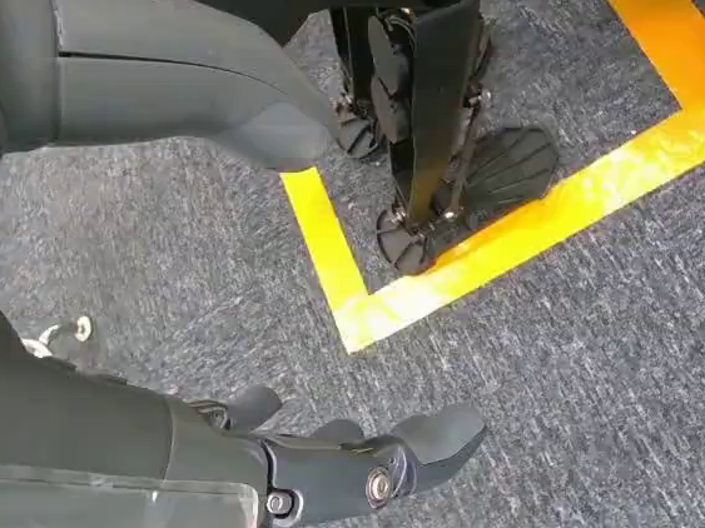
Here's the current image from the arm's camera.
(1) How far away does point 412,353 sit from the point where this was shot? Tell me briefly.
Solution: From the lens, point 412,353 is about 66.4 centimetres away.
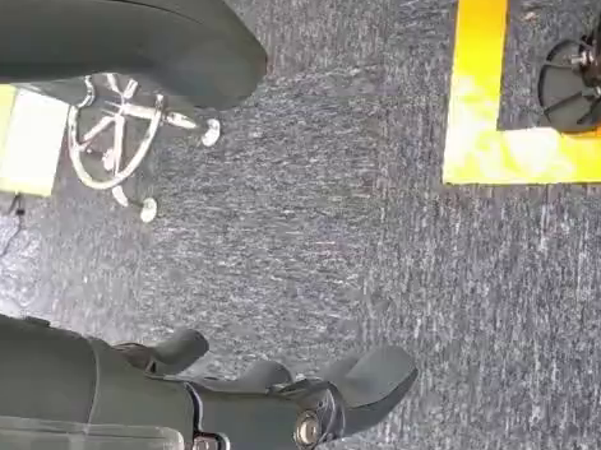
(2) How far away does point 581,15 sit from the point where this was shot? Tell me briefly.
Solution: From the lens, point 581,15 is about 58.1 centimetres away.
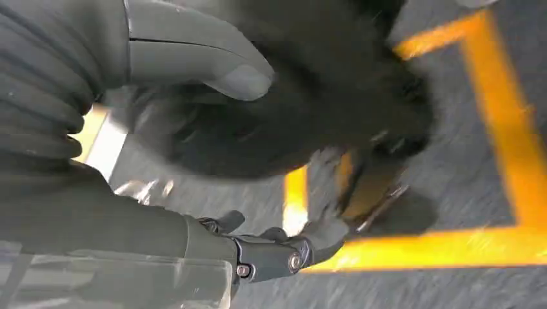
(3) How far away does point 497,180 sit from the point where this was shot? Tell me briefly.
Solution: From the lens, point 497,180 is about 51.2 centimetres away.
